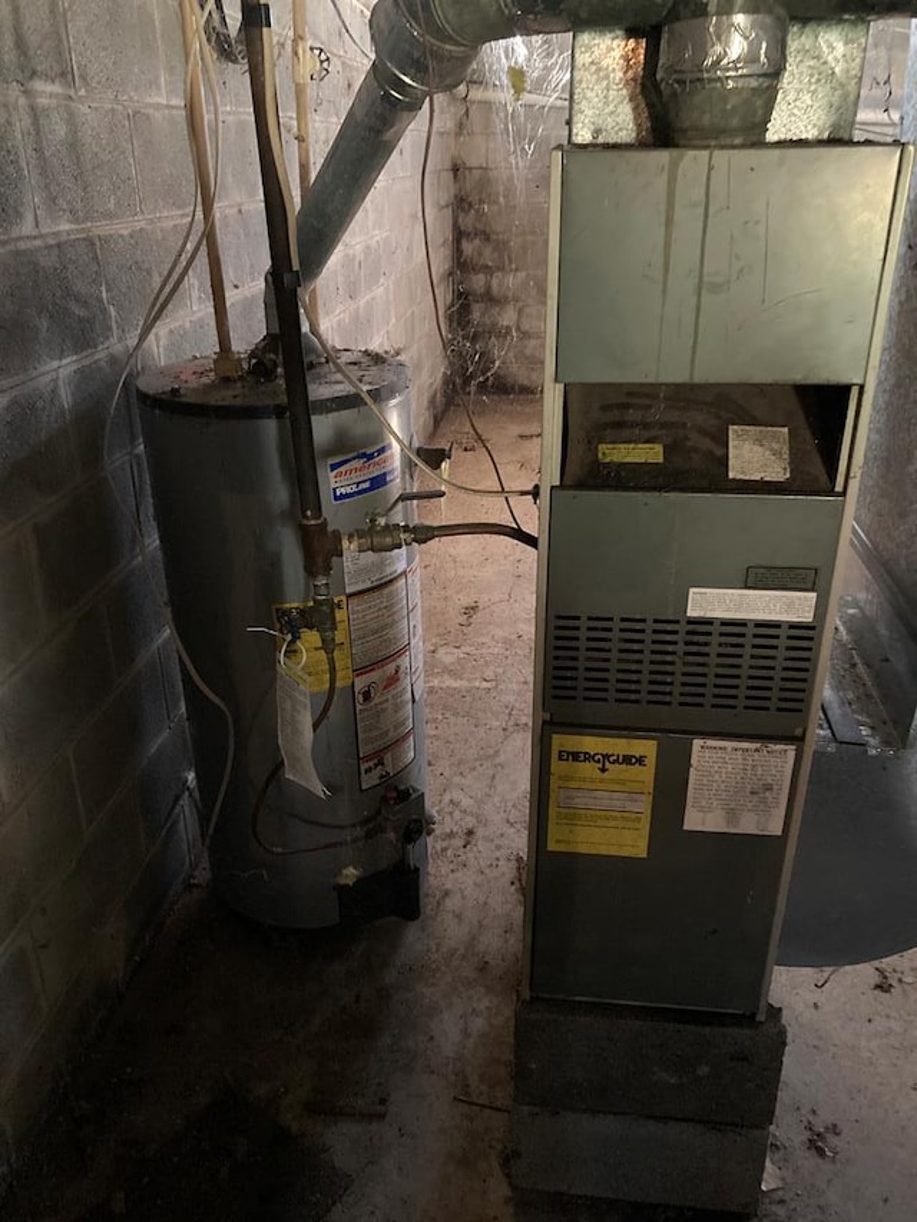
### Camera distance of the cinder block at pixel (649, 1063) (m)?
about 2.04 m

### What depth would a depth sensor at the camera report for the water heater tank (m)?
about 2.25 m

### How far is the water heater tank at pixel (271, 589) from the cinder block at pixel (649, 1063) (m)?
about 1.01 m

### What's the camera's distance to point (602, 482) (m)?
about 1.78 m

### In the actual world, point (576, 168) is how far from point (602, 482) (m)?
about 0.41 m

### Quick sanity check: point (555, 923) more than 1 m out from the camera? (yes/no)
yes

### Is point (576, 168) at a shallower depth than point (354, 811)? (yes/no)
yes

